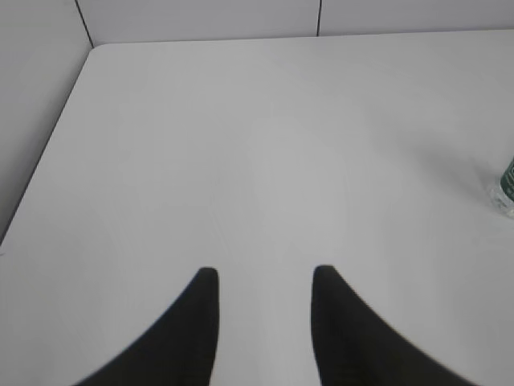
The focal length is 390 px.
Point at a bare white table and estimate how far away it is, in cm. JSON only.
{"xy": [242, 161], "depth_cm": 50.0}
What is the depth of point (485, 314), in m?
0.353
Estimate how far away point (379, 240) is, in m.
0.410
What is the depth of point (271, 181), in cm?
47.4
